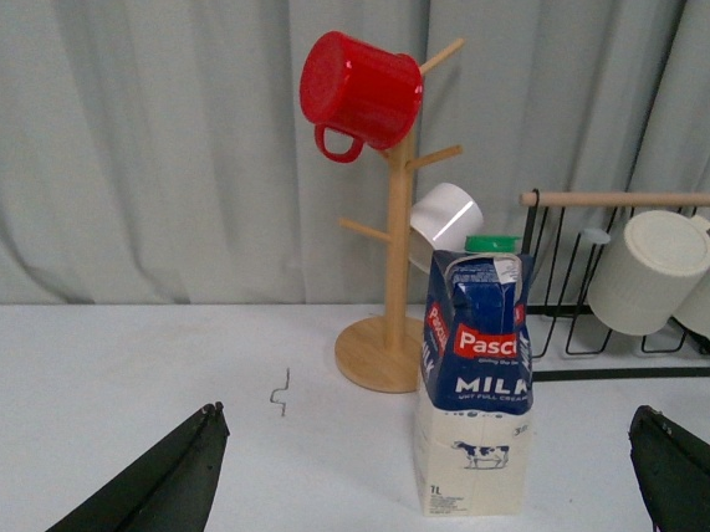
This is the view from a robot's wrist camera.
For an observer way out past the wooden mug tree and the cup, facing the camera, which would be the background object, the cup or the wooden mug tree? Answer: the cup
After giving the photo a quarter turn to the left, is the gripper below or above the white mug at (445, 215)? Answer: below
Is it true that the wooden mug tree is closer to the camera than the cup? Answer: no
